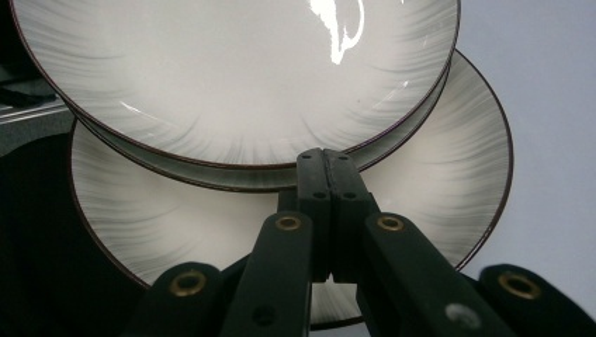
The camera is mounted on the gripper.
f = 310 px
| depth to pixel (x=232, y=124) | 15 centimetres |
| pixel (x=558, y=207) distance from lens | 14 centimetres |
| pixel (x=33, y=259) depth estimate | 18 centimetres |
| depth reading for pixel (x=473, y=54) | 20 centimetres |
| farther-by pixel (x=397, y=118) vs pixel (x=380, y=238) | 7 centimetres |
| direct distance pixel (x=558, y=207)–pixel (x=287, y=87) | 14 centimetres |
| sensor-to-pixel (x=287, y=87) distance | 17 centimetres |
